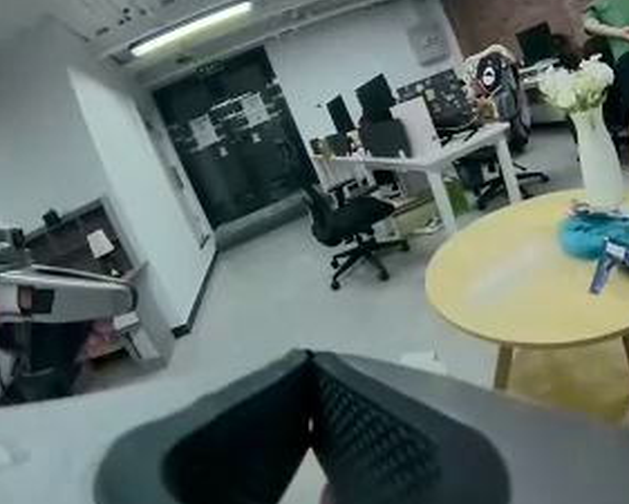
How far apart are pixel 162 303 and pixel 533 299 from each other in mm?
2632

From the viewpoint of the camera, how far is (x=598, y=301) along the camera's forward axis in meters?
0.463

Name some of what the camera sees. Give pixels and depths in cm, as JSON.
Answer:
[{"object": "blue trash", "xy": [603, 236], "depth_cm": 51.6}]

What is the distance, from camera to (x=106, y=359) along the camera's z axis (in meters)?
2.634

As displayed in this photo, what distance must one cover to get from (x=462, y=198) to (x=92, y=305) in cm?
290.4

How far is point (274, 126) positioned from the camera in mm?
4610

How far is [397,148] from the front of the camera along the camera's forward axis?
195.2 cm

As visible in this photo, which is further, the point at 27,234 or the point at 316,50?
the point at 316,50

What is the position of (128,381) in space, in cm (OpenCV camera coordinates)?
(-132.8, 98.3, 226.6)

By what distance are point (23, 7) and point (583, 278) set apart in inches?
131.04

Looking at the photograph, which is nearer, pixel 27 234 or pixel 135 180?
pixel 27 234

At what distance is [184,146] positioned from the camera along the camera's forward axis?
4.504 m

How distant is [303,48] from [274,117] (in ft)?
3.551

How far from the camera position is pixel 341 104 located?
2.925 m

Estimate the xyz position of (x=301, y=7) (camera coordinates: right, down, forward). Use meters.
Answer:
(-0.174, -3.244, 3.772)

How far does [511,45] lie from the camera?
12.061ft

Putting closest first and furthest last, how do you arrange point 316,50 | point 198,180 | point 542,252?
1. point 542,252
2. point 316,50
3. point 198,180

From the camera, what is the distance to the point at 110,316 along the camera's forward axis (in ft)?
0.784
